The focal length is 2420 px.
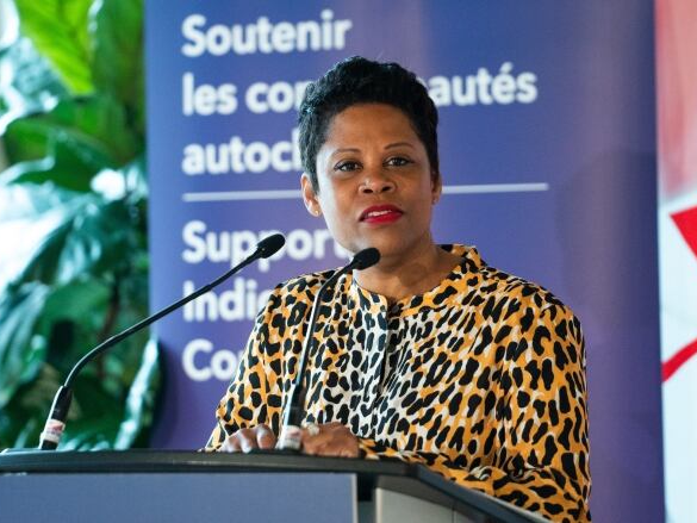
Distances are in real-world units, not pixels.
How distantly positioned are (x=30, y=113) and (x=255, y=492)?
658cm

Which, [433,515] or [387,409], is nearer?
[433,515]

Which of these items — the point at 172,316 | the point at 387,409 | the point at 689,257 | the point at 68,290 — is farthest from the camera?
the point at 68,290

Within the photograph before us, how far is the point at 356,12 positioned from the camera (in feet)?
23.5

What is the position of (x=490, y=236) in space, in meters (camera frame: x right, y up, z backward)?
(0.41, 0.07, -6.92)

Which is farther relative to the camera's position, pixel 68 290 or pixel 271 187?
pixel 68 290

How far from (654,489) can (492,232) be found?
34.4 inches

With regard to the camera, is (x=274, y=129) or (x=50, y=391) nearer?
(x=274, y=129)

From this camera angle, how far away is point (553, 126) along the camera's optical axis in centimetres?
688

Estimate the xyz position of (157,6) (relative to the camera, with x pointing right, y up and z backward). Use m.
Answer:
(-0.59, 0.79, -7.45)

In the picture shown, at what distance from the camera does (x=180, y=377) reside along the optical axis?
735 cm

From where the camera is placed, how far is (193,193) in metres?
7.36

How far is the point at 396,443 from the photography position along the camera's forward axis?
4.24 meters

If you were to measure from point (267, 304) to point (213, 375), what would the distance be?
8.22 feet

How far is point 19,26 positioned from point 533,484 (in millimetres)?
6339

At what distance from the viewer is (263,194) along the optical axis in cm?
728

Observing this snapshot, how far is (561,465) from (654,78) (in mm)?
3047

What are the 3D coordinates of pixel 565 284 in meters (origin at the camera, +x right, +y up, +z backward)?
(0.61, -0.06, -6.82)

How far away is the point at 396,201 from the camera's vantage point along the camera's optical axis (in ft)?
14.5

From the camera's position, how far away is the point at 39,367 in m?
9.58

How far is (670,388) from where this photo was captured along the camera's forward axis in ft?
21.1

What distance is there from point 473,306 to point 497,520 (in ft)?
3.77

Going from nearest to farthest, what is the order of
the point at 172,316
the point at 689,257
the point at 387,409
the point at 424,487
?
the point at 424,487
the point at 387,409
the point at 689,257
the point at 172,316
